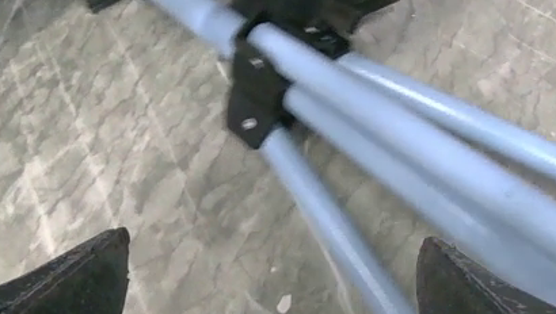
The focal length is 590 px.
Tell me the distance from the camera to the spot at pixel [172, 133].
(1) 448mm
(2) 278mm
(3) 1163mm
(4) 722mm
(2) 278mm
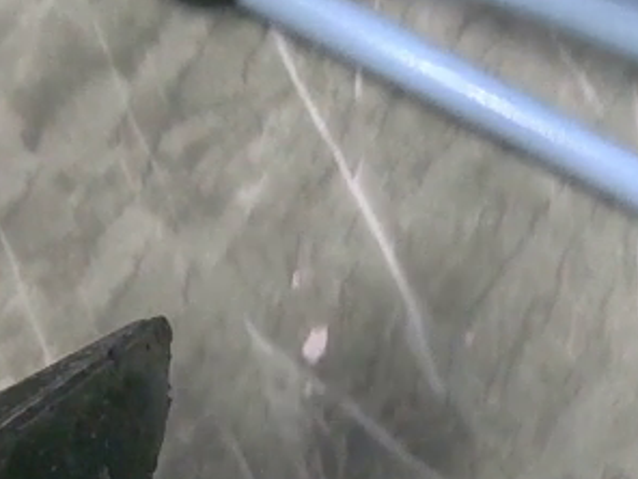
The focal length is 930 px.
Tell me the distance from the camera to the spot at pixel [46, 436].
(1) 59mm
(2) 108mm
(2) 108mm
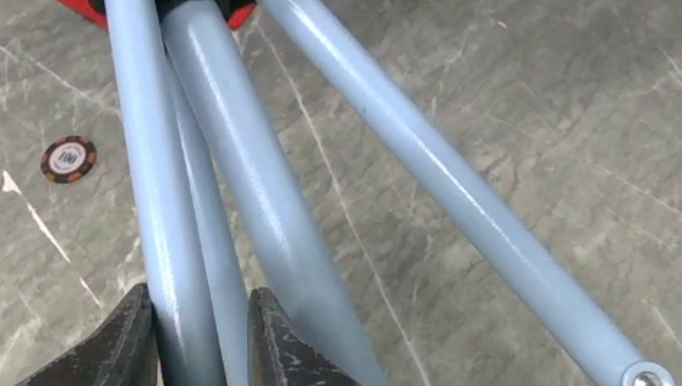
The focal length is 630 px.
Tell me the distance from the camera to the spot at pixel [665, 179].
(1) 1405mm
(2) 396mm
(3) 746mm
(2) 396mm
